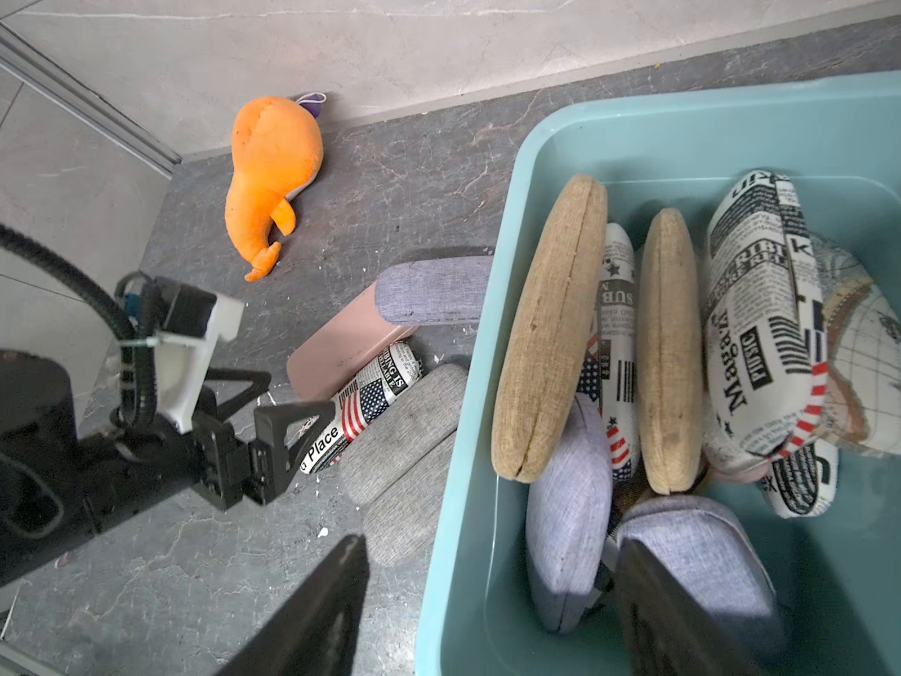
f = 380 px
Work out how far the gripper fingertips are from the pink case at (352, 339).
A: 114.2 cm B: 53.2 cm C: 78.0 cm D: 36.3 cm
D
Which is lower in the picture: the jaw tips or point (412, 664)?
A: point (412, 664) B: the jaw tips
A
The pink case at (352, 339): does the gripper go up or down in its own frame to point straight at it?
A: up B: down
B
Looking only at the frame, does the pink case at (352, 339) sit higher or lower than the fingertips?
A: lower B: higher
B
